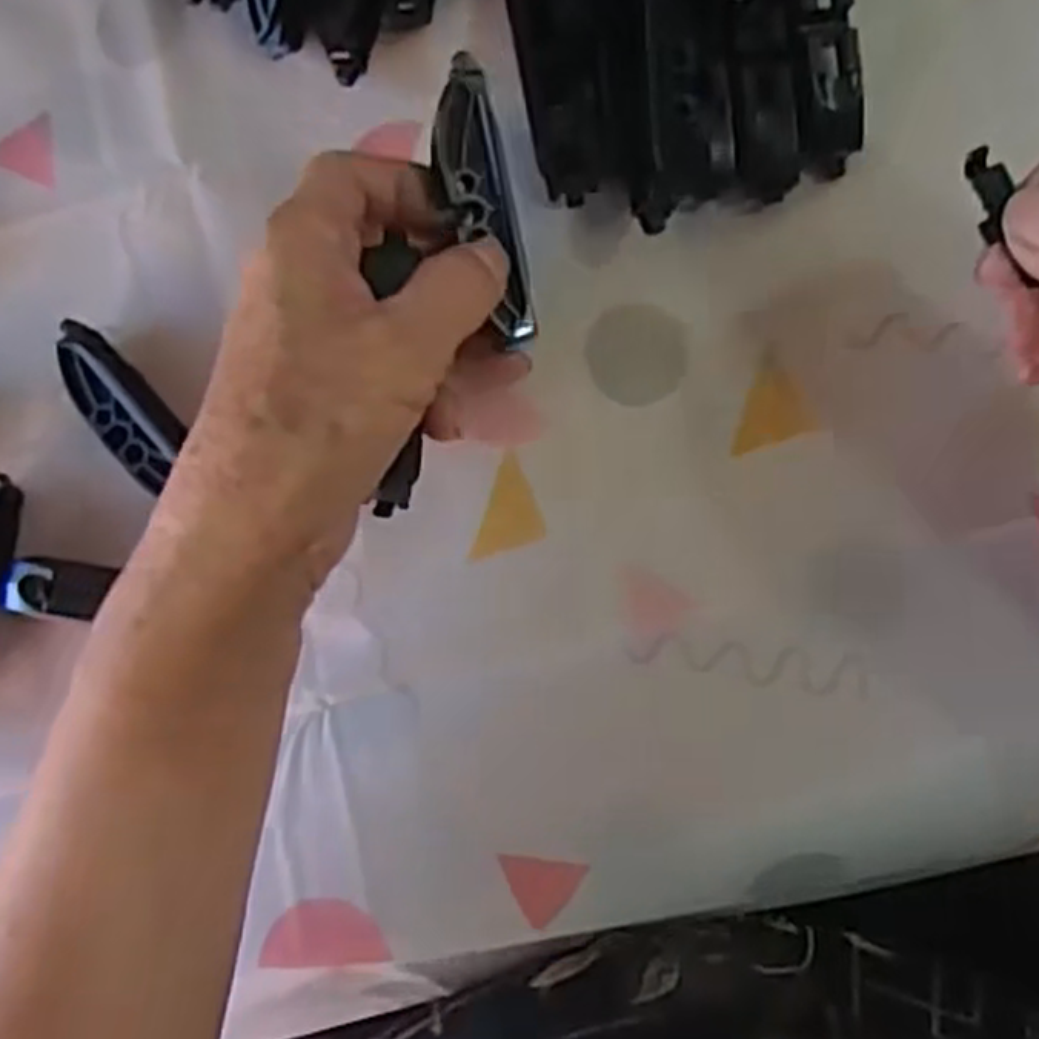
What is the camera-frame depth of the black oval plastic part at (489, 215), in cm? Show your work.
Opposite edges: (451, 62), (519, 348)
Actual size across the view ~ 8.6 cm
Size in pixels = sqrt((519 - 451)**2 + (348 - 62)**2) = 294 px
Focal length ~ 1130 px
Depth = focal length * actual size / size in pixels = 1130 * 8.6 / 294 = 33.1 cm
